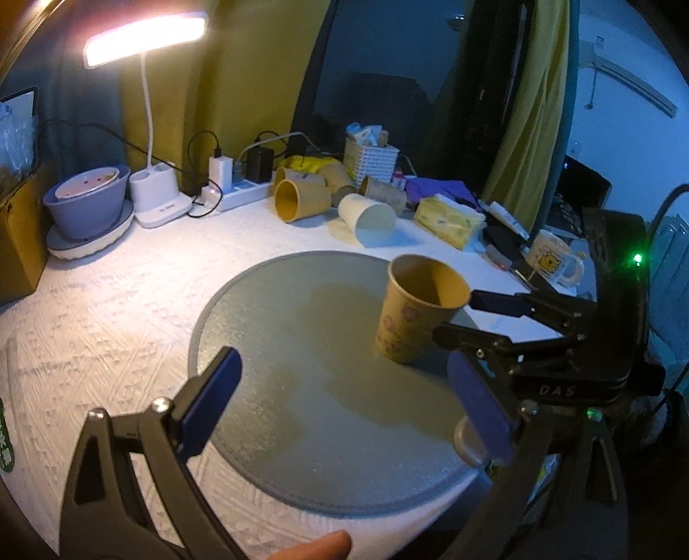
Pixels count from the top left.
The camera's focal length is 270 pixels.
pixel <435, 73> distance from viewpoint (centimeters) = 75.2
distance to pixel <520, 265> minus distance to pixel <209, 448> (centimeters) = 29.7
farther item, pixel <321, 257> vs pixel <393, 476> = pixel <321, 257>
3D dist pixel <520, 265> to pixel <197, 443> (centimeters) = 56.0
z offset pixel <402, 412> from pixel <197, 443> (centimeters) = 13.6
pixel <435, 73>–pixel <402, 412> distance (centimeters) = 111.9
